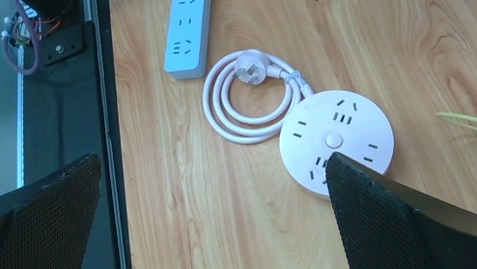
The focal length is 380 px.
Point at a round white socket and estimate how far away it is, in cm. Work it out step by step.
Pixel: (331, 122)
Endpoints: (283, 162), (387, 117)
Apparent span = sqrt((387 - 283)^2 + (162 - 117)^2) = 113 px
Actual span ≈ 10.0 cm
Depth = focal length * actual span / apparent span = 380 * 10.0 / 113 = 33.6 cm
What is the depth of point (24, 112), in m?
0.514
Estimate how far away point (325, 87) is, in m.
0.388
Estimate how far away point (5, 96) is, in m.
0.539
